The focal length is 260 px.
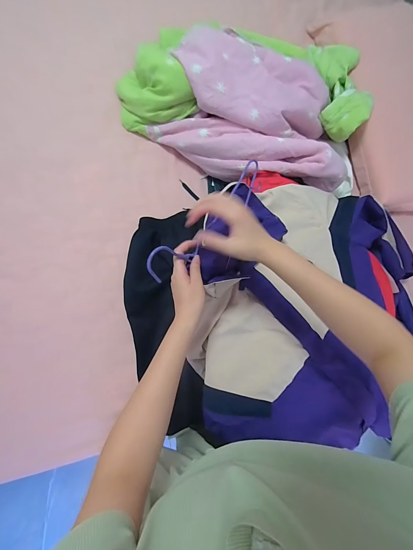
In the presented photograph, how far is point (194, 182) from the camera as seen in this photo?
80.1cm

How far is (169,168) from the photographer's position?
31.18 inches

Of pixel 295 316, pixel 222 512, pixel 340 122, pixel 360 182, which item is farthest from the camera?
pixel 360 182

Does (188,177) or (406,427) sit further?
(188,177)

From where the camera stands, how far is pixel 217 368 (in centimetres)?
49.2

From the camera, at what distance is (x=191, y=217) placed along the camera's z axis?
36.3 cm

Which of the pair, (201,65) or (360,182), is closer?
(201,65)

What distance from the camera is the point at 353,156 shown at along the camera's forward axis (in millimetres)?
855

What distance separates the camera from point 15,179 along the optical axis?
705mm

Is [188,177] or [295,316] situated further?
[188,177]

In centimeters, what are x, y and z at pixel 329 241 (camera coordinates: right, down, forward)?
(28.5, -7.9, 59.5)

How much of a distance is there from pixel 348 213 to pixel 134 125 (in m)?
0.651

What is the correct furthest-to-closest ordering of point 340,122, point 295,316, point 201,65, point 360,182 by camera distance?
1. point 360,182
2. point 340,122
3. point 201,65
4. point 295,316

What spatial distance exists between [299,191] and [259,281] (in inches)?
9.78

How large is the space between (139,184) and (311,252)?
1.745ft

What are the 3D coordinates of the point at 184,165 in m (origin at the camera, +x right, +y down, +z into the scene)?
(-0.069, -0.341, 0.796)

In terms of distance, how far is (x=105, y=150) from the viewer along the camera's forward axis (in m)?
0.743

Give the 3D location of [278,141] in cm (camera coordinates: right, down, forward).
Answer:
(18.6, -34.5, 66.4)

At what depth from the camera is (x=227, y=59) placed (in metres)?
0.655

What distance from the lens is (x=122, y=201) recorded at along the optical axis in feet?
2.505

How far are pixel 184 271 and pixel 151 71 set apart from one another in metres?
0.602

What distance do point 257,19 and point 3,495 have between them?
230.5cm

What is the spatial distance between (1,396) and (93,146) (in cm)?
82.2
